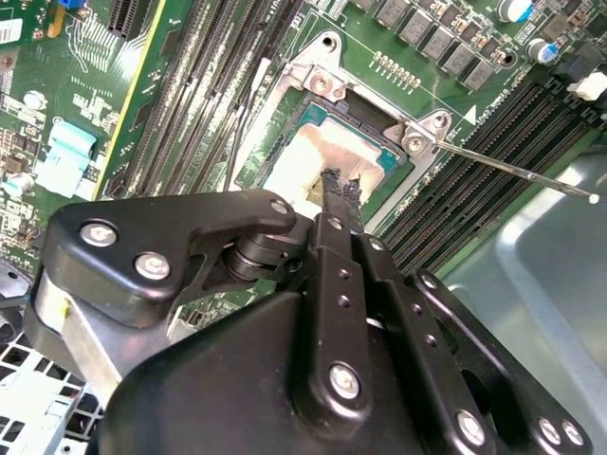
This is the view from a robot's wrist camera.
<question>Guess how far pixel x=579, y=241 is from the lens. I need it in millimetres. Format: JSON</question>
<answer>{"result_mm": 152}</answer>
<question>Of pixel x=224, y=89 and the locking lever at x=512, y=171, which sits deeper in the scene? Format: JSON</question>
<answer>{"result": "pixel x=224, y=89"}</answer>
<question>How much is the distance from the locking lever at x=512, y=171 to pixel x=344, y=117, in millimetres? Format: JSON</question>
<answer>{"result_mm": 66}</answer>
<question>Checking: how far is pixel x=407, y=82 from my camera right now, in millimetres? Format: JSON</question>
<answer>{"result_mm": 148}</answer>
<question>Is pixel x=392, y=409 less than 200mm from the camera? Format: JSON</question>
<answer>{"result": true}</answer>
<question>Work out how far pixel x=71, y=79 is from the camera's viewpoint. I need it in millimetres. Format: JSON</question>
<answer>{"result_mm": 151}</answer>
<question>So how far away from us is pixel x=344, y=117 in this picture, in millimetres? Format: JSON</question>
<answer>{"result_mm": 153}</answer>
